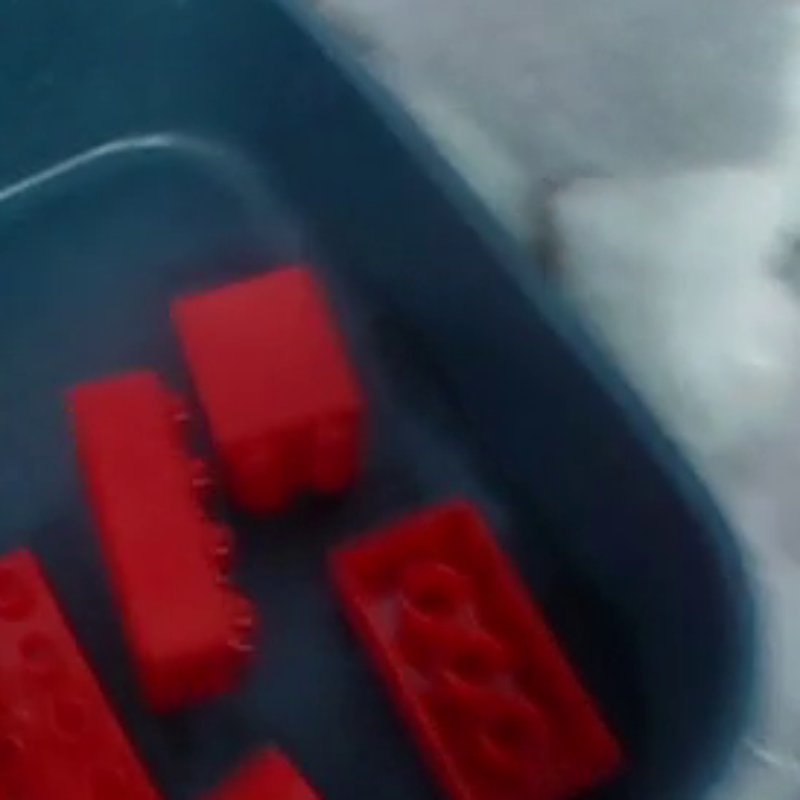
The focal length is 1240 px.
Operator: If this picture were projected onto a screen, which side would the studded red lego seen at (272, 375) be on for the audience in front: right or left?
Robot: left
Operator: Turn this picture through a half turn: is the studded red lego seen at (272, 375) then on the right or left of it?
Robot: right
